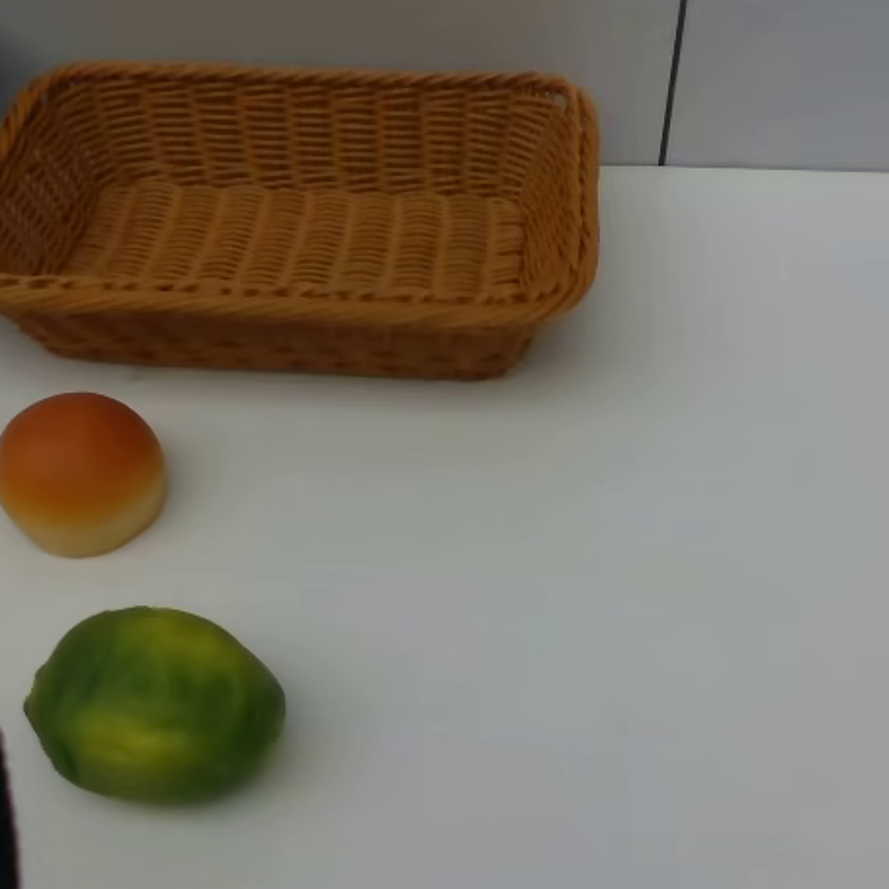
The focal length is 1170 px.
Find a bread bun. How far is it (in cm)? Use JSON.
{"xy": [79, 473], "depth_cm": 46.1}
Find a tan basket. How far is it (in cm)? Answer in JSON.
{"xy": [268, 335], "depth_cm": 52.4}
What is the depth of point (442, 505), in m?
0.50
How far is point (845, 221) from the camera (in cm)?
63.8
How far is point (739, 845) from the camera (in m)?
0.39
